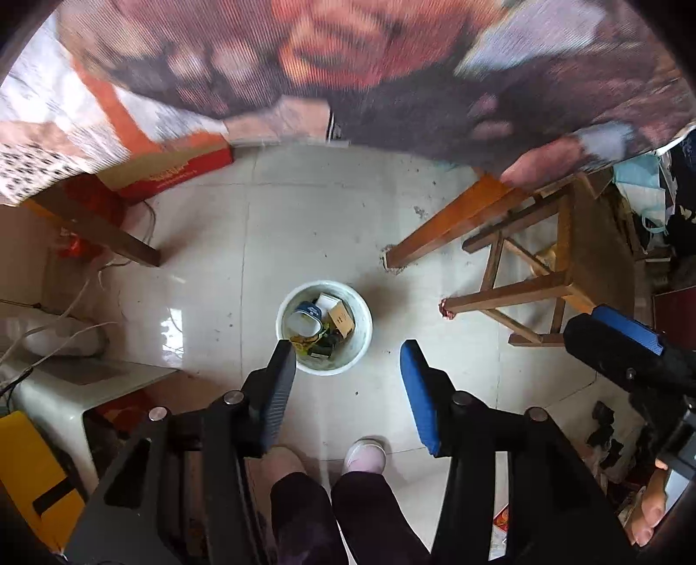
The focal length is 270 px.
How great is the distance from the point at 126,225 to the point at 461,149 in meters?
0.873

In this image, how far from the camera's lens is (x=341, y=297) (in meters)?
0.570

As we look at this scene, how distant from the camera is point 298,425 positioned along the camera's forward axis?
61.8 centimetres

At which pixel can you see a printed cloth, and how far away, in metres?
(348, 65), 0.101 metres

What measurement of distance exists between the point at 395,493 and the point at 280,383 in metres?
0.842

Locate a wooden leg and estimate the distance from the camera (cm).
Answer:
[440,235], 45.1 cm

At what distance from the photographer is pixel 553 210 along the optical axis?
0.427 metres

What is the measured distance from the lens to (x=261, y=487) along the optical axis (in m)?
0.558

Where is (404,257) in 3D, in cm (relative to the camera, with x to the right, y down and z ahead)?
(13.5, -5.5, 62.3)

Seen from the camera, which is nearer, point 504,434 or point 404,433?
point 504,434

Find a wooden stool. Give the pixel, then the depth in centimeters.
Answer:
(561, 270), 34.0 centimeters

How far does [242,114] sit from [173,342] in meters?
0.661

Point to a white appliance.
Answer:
(65, 383)

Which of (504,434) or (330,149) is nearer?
(504,434)

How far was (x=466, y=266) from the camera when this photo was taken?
2.599 feet

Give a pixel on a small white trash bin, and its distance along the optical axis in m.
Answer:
(363,343), 0.521 m

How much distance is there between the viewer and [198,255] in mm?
639

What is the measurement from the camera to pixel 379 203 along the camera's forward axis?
2.514 feet

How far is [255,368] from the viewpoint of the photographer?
0.625 m

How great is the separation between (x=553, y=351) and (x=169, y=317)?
4.478ft

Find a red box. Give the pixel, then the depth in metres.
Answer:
[174, 174], 0.602 metres

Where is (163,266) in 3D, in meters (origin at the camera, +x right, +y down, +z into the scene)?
(-0.507, -0.038, 0.611)

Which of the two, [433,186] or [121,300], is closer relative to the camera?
[121,300]
